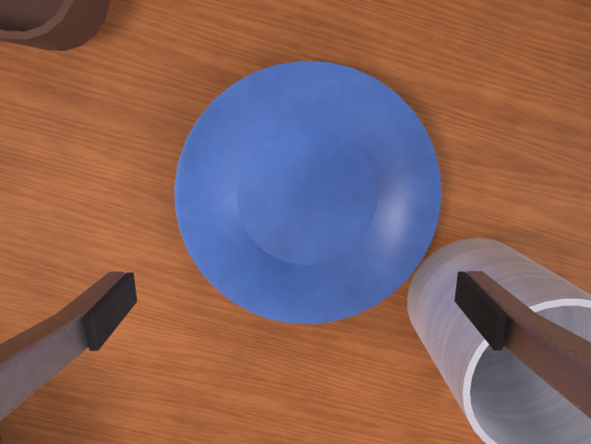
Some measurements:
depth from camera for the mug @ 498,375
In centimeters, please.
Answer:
Maybe 23.2 centimeters.
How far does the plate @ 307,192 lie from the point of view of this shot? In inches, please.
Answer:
I'd estimate 9.0 inches.
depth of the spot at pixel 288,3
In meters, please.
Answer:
Roughly 0.209 meters from the viewpoint.
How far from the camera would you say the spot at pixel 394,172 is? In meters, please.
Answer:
About 0.221 meters.
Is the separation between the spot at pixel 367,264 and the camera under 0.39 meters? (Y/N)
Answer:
Y
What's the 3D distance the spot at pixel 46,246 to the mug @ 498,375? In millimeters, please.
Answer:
272 millimeters or so.
